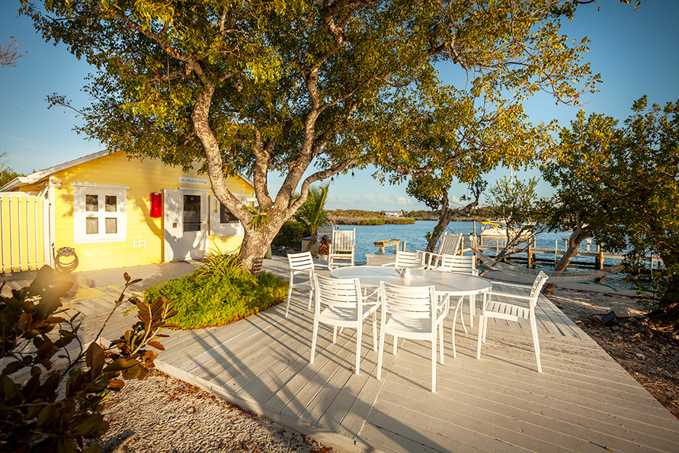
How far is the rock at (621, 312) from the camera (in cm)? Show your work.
Endpoints: (613, 312), (630, 312)
Real size ≈ 28.4 cm
Apparent size = 630 - 613 = 17 px
Focal length ≈ 310 px
Depth = focal length · real size / apparent size = 310 · 28.4 / 17 = 517.9 cm
